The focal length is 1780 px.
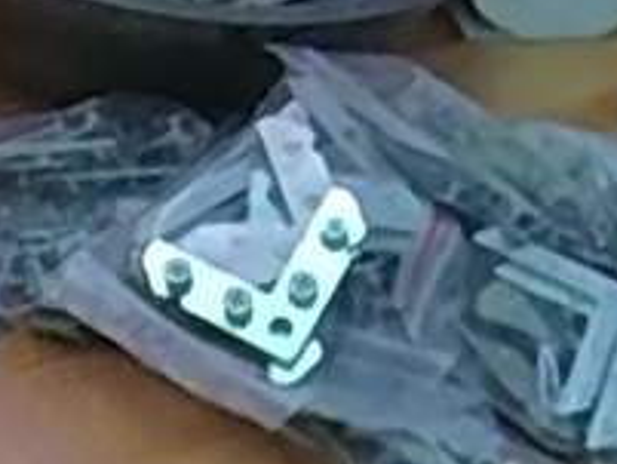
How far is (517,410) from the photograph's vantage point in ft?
1.51

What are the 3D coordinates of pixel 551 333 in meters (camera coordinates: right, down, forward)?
(0.062, 0.026, 0.475)

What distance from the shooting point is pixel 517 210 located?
1.586 feet

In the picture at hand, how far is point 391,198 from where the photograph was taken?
1.535ft

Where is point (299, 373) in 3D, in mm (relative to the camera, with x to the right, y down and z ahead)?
(-3, 35, 441)

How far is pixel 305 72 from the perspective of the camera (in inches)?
19.04

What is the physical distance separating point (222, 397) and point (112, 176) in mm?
85

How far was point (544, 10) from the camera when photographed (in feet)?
2.16

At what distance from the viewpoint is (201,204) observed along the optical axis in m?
0.46

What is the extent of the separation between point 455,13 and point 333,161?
0.18m

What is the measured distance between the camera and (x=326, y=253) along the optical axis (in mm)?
451

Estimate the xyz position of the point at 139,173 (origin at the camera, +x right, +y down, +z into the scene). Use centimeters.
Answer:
(-4.7, -1.6, 49.7)

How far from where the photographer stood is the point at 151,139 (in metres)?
0.51

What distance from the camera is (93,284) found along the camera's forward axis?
1.474 feet

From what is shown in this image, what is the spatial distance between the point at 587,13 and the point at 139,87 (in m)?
0.20

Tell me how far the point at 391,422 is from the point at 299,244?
51 millimetres
